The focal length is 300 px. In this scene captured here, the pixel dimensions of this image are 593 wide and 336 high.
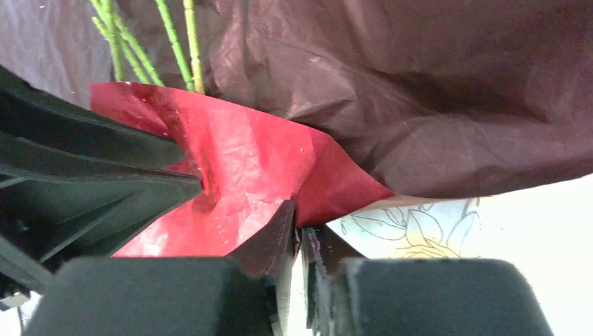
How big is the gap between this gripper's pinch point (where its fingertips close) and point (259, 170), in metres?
0.036

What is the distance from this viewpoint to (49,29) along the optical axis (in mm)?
281

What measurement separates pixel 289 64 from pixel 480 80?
0.294ft

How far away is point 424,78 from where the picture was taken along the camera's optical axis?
0.128 metres

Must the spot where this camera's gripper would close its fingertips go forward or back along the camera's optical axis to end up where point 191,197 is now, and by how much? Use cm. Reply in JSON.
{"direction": "forward", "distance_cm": 3.8}

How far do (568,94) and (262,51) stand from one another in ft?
0.451

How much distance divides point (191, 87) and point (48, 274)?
0.408ft

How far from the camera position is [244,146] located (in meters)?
0.175

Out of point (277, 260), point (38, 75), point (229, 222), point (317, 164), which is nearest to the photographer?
point (277, 260)

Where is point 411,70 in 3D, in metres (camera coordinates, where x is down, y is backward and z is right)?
(-0.043, -0.130, 0.049)

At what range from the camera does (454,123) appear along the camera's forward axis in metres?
0.125

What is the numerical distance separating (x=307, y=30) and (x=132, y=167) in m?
0.110

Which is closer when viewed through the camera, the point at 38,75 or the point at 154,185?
the point at 154,185

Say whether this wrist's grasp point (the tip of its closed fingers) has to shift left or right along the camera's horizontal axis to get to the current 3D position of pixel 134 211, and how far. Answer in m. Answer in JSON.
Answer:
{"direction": "left", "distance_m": 0.083}

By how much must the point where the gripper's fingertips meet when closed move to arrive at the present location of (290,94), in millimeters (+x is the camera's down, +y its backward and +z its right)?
(-58, -11, -3)

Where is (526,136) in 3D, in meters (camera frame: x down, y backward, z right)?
(-0.012, -0.113, 0.086)

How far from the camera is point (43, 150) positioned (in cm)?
11.9

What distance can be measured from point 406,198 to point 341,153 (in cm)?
3.6

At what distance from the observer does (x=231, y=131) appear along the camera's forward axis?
17.8 centimetres

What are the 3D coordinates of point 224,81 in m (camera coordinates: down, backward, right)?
(-0.053, -0.182, -0.044)

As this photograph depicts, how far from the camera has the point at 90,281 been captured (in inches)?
1.30

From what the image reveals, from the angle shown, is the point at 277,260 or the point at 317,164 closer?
the point at 277,260

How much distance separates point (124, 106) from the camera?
0.639ft

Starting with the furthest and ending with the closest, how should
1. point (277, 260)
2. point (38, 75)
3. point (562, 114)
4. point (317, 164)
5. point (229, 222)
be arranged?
1. point (38, 75)
2. point (229, 222)
3. point (317, 164)
4. point (562, 114)
5. point (277, 260)

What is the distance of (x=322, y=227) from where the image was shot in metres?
0.108

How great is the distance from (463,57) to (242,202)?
0.132 meters
